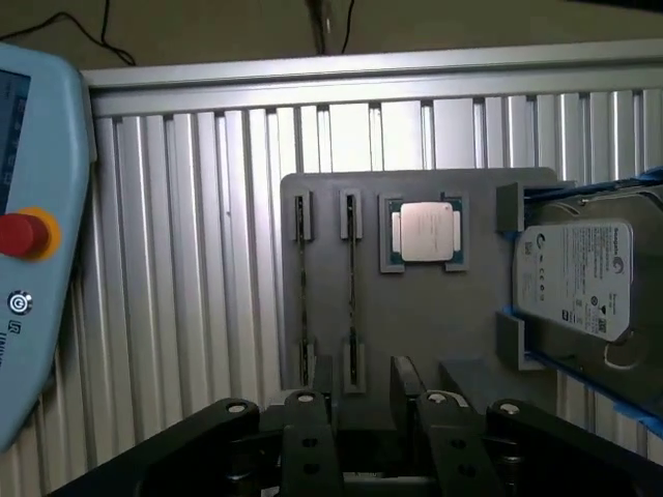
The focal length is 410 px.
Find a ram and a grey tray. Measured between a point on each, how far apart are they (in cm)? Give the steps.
Ram: at (352, 279), depth ~ 30.6 cm
Grey tray: at (434, 331), depth ~ 30.9 cm
Offset in the image plane ~ 7.4 cm
Depth offset = 30.9 - 30.6 = 0.3 cm
Total distance = sqrt(offset in the image plane**2 + depth offset**2) = sqrt(7.4**2 + 0.3**2) = 7.4 cm
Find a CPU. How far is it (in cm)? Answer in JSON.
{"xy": [426, 230], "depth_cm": 29.3}
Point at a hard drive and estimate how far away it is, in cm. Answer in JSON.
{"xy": [579, 274], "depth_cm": 22.1}
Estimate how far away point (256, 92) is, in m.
0.31
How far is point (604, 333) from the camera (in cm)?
20.2
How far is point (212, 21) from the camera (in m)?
1.14
